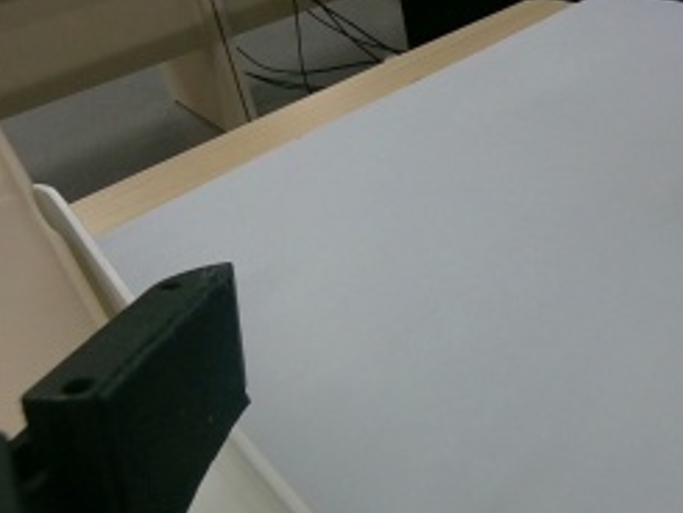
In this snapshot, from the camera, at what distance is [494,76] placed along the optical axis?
0.496 meters

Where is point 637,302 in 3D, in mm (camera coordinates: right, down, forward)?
(144, 23, 277)

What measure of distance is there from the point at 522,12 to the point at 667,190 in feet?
1.306

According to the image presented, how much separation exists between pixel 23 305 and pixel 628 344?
0.837 feet

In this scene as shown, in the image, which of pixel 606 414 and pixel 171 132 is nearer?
pixel 606 414

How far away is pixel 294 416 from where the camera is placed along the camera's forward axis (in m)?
0.267

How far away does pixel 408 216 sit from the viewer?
0.366 metres

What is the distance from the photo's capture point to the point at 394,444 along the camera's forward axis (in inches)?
9.66

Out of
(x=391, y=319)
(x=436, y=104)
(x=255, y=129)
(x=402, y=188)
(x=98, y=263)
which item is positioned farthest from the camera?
(x=255, y=129)

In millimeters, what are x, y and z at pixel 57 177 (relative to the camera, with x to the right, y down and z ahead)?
(-852, -244, 2002)

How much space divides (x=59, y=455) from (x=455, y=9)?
5.108 feet

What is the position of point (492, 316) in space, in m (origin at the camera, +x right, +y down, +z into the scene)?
(0.074, 0.029, 0.289)

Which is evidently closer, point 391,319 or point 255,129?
point 391,319

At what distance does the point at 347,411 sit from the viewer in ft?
0.861

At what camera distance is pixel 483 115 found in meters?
0.449

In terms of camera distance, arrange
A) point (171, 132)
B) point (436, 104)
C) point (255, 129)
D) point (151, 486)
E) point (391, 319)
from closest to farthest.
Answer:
point (151, 486), point (391, 319), point (436, 104), point (255, 129), point (171, 132)

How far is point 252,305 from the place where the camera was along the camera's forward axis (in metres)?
0.329

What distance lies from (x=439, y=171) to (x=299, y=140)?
121 millimetres

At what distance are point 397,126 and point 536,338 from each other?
0.776 ft

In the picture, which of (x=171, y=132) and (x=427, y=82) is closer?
(x=427, y=82)

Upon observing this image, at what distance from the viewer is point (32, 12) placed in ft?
4.909

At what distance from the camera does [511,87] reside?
476 millimetres

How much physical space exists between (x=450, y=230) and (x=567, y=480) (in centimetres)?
16.7
